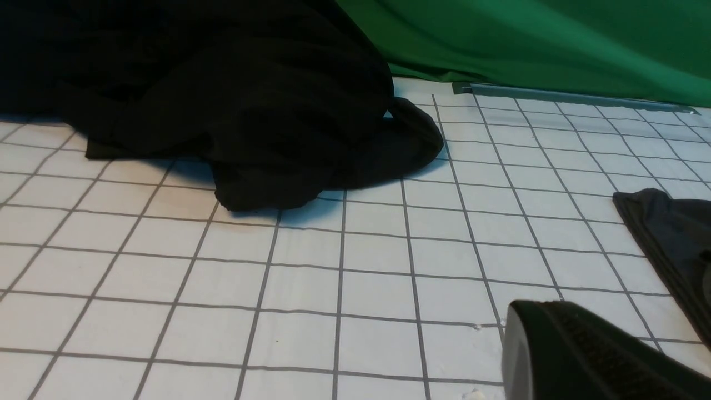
<question>Compute the depth of the tablecloth at (x=311, y=266) in camera coordinates. Report lengths in mm. Tell me briefly.</question>
<answer>Roughly 336 millimetres from the viewpoint.</answer>
<question>Along the viewing direction, how far away is point (x=458, y=122), in mm? Tell me briefly.</question>
<answer>549 millimetres, roughly.</answer>
<question>If I'm looking through this camera, how far away is point (x=92, y=109), in mm? Tell me briefly.</question>
<answer>The depth is 439 millimetres.</answer>
<question>Find the depth of point (x=189, y=95). Report lengths in mm. Tell me briefly.</question>
<answer>Depth: 400 millimetres.</answer>
<question>How far from the tablecloth at (x=311, y=266) is point (x=189, y=95), in mm? Tell me briefly.</question>
<answer>My estimate is 177 millimetres.</answer>
<question>what depth is point (x=491, y=52) at
Report lengths in mm. Tell me briefly.</question>
<answer>Depth: 619 millimetres.</answer>
<question>quick q: point (x=131, y=333) farther from cam than point (x=494, y=233)? Answer yes or no.</question>
<answer>No.</answer>
